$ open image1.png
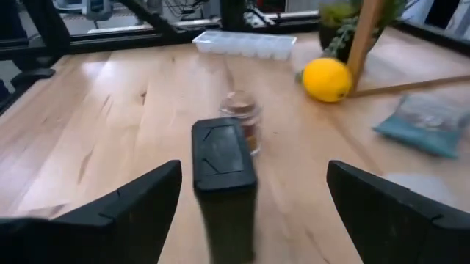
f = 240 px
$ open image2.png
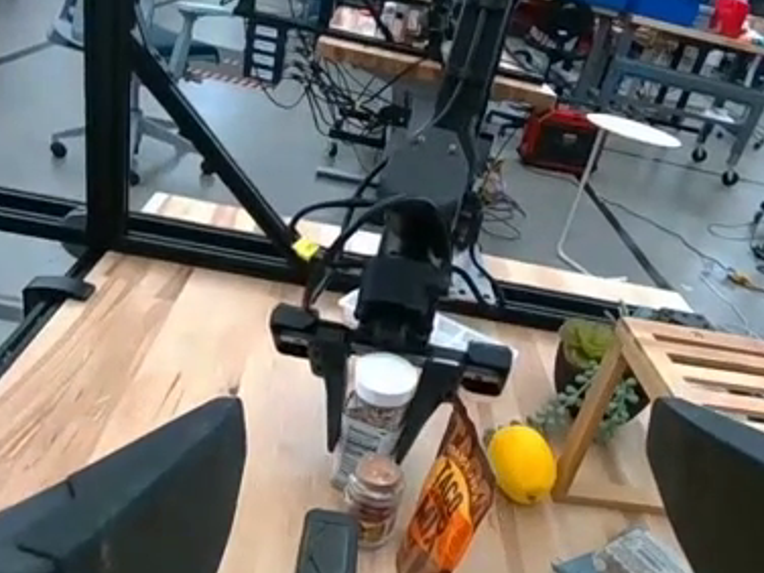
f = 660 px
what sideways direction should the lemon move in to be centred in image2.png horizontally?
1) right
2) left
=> 2)
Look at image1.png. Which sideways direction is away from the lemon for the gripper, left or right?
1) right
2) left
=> 2)
